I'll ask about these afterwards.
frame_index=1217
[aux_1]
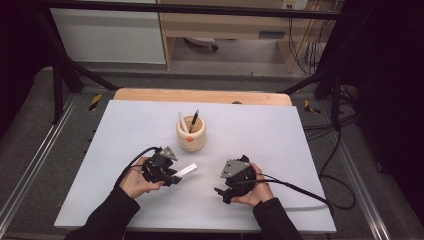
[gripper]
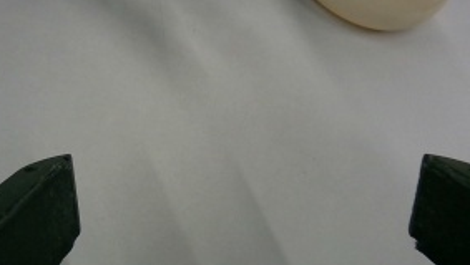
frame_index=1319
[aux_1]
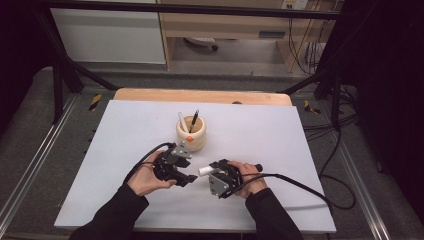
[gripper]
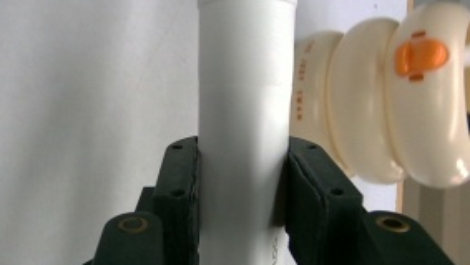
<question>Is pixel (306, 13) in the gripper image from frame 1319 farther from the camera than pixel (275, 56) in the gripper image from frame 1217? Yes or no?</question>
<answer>yes</answer>
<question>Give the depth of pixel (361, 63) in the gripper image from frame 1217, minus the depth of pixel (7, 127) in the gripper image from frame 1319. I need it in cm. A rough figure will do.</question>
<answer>9 cm</answer>
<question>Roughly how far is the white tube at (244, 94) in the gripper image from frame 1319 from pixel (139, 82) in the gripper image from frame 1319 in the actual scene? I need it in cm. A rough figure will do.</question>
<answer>9 cm</answer>
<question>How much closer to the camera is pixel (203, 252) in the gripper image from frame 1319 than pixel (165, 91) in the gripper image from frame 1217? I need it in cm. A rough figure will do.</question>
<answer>8 cm</answer>
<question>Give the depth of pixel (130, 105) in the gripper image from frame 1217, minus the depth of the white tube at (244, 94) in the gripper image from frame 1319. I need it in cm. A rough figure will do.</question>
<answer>7 cm</answer>
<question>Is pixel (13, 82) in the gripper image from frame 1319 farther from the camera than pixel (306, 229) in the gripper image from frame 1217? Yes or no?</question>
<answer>no</answer>
